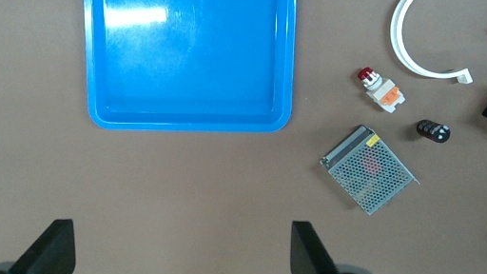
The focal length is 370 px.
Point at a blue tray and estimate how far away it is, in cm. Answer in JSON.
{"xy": [190, 41], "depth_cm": 61.4}
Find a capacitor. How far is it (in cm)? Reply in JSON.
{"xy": [436, 131], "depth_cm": 58.5}
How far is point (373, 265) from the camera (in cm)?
67.7
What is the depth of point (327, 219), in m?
0.66
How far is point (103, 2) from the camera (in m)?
0.60
